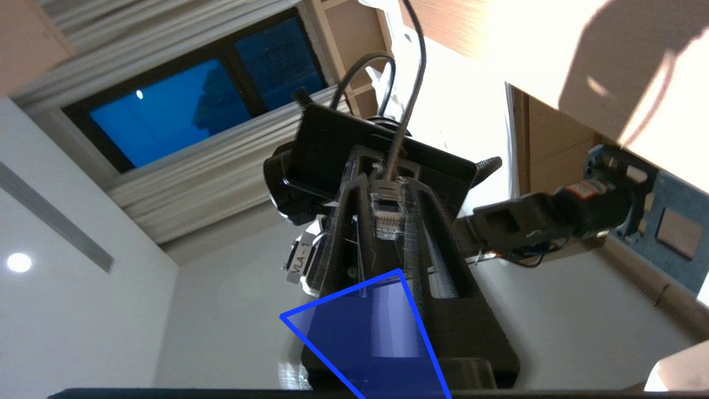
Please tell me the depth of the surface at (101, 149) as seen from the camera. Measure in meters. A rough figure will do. Somewhere near 2.9 meters.
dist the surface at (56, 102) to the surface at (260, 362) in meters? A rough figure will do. Roughly 2.3 meters in a straight line.
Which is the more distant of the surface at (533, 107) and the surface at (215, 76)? The surface at (215, 76) is farther.
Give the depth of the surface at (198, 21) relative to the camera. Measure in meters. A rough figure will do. 2.4 meters.
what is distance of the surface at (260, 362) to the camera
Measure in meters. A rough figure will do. Roughly 2.3 meters from the viewpoint.
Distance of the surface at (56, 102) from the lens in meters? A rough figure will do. That's 2.5 meters.
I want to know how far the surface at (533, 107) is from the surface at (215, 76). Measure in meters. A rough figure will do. It's about 2.3 meters.
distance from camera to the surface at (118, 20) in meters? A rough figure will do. 2.3 meters.
